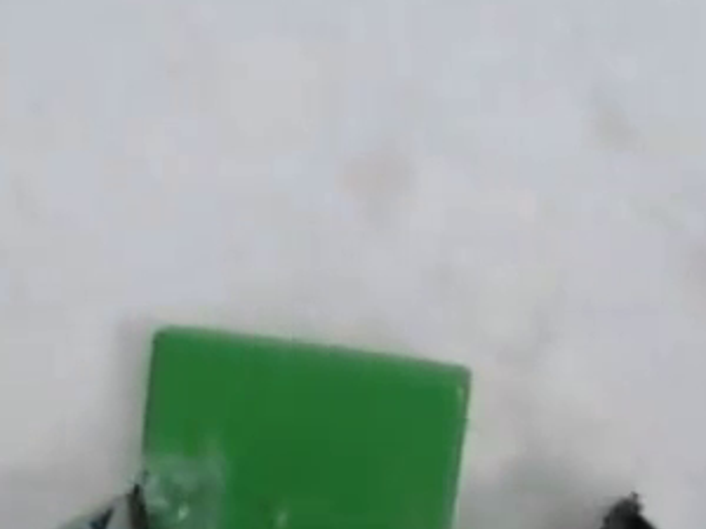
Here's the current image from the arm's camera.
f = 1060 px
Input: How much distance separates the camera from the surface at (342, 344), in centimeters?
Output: 13 cm
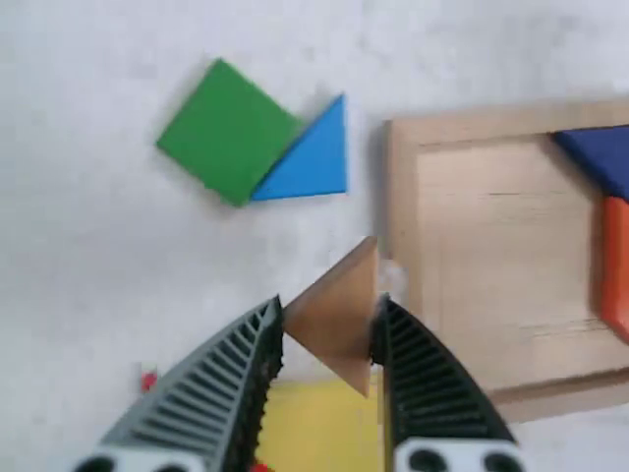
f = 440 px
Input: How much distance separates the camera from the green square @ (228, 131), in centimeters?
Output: 15 cm
